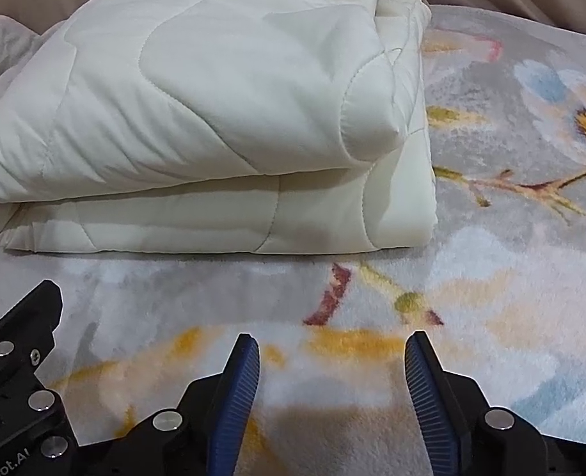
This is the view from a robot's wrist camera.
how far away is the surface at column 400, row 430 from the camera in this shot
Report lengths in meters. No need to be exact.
0.12 m

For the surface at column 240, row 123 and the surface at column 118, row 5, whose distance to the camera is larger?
the surface at column 118, row 5

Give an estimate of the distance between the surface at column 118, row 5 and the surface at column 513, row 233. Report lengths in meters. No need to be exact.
0.25 m

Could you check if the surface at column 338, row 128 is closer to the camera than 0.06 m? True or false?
false

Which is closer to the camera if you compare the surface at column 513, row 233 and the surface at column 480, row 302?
the surface at column 480, row 302

